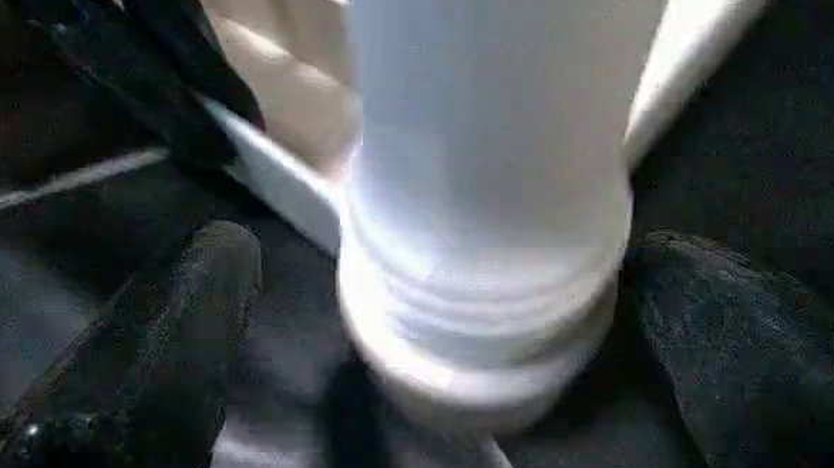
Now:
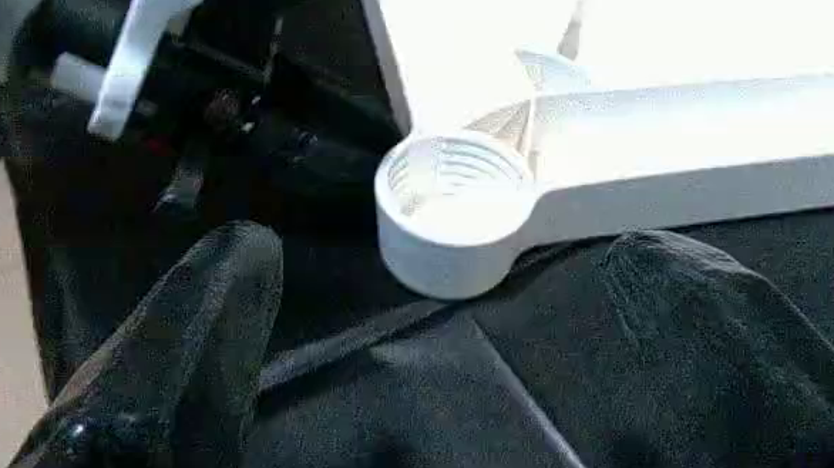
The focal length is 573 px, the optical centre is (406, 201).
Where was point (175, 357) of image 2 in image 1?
on the gripper
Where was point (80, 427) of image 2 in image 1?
on the gripper
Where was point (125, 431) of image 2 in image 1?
on the gripper
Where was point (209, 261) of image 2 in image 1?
on the gripper
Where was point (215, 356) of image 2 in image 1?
on the gripper
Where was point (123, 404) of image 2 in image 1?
on the gripper
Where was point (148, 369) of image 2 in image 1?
on the gripper
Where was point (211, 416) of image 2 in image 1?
on the gripper
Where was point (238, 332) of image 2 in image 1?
on the gripper
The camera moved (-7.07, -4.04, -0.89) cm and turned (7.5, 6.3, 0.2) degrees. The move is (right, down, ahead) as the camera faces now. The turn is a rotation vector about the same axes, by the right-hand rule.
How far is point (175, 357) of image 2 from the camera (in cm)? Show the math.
In image 1: it moves with the camera, so can't triangulate
Depth ~ 5.9 cm
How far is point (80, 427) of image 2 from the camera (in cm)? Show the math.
In image 1: it moves with the camera, so can't triangulate
Depth ~ 5.0 cm
